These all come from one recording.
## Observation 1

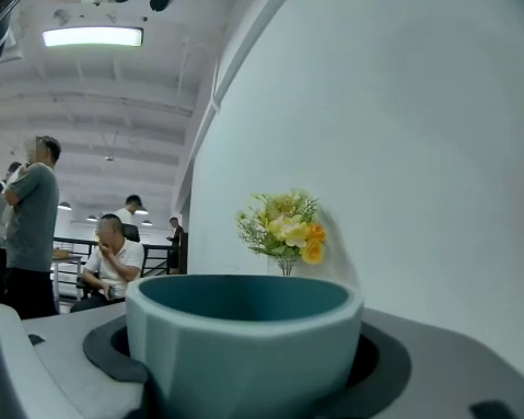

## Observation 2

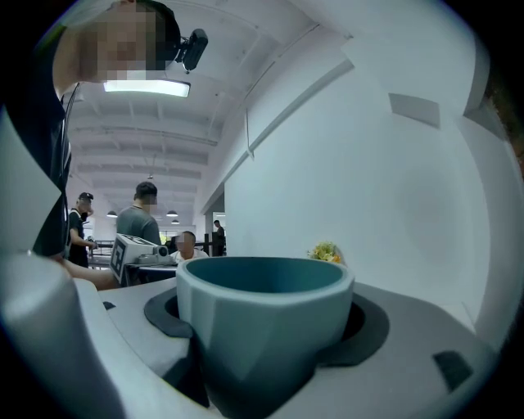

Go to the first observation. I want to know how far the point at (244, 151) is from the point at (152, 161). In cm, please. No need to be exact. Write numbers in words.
four hundred eighty centimetres
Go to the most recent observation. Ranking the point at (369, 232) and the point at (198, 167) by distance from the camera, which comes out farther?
the point at (198, 167)
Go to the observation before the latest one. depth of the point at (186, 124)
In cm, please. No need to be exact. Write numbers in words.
three hundred fifteen centimetres
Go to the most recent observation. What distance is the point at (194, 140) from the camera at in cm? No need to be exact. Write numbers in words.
two hundred thirty-nine centimetres
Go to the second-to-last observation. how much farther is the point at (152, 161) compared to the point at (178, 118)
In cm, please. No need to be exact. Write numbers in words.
one hundred nineteen centimetres
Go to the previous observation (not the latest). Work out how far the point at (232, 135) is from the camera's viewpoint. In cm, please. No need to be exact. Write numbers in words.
eighty-four centimetres
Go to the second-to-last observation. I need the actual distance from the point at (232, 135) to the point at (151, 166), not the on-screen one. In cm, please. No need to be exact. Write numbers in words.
five hundred two centimetres
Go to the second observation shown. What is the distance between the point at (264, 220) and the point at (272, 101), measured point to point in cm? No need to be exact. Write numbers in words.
one hundred twenty centimetres
